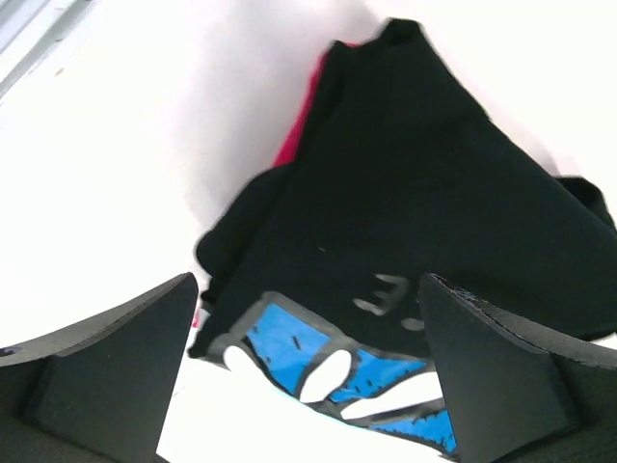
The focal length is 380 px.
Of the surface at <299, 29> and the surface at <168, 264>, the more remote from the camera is the surface at <168, 264>.
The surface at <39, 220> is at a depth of 25.4 centimetres.
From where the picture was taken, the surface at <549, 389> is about 6.8 centimetres away.
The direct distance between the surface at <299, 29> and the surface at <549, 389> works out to 23.1 centimetres.
